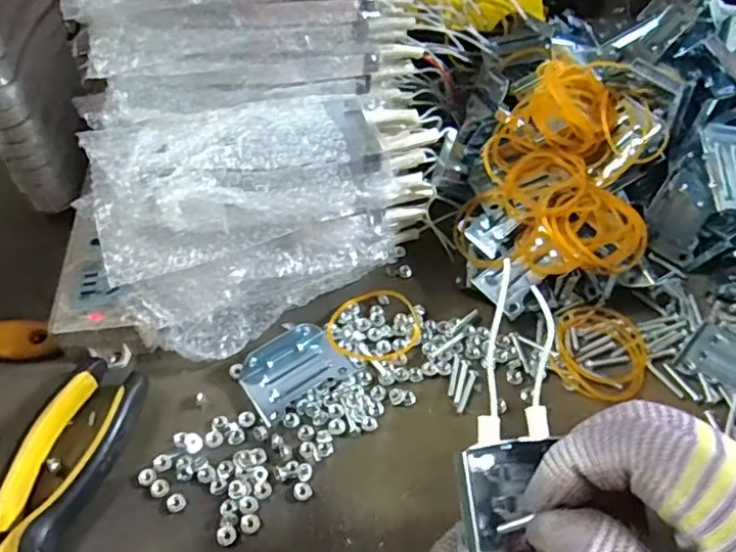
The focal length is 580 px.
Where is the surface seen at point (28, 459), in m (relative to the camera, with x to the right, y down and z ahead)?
(-0.171, 0.092, 0.293)

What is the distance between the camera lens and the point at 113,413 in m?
0.307

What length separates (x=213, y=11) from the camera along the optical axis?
0.315m

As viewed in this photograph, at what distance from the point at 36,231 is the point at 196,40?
7.19 inches

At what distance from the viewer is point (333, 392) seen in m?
0.332

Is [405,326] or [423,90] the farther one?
[423,90]

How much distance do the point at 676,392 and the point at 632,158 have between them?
140mm

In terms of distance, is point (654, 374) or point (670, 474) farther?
point (654, 374)

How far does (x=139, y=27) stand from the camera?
309 millimetres

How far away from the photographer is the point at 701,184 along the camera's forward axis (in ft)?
1.188

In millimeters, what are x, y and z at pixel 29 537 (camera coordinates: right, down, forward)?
(-155, 119, 266)

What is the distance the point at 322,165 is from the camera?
305mm

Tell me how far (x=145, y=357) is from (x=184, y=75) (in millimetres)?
165

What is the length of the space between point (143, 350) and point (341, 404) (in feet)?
0.404

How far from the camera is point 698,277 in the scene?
0.387 metres

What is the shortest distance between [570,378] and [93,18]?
0.325 m

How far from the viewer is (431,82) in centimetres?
41.4

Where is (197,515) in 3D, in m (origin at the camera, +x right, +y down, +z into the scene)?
(-0.085, 0.120, 0.293)

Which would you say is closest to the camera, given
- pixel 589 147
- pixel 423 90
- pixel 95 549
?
pixel 95 549

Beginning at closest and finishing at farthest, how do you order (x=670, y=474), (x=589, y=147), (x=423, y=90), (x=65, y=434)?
(x=670, y=474), (x=65, y=434), (x=589, y=147), (x=423, y=90)

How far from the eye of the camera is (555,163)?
370 millimetres

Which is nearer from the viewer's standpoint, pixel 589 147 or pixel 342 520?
pixel 342 520

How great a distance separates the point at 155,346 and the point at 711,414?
0.321m
